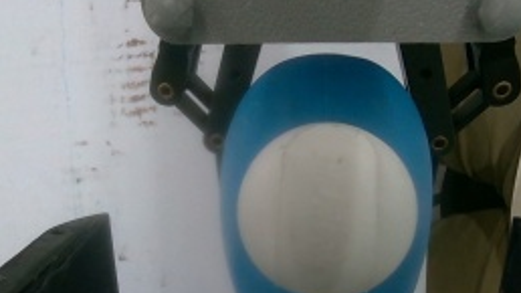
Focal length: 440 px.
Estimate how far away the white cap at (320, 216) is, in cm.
8.2
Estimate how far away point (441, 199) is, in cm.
55.4
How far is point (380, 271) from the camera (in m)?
0.083
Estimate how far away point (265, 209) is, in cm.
7.9
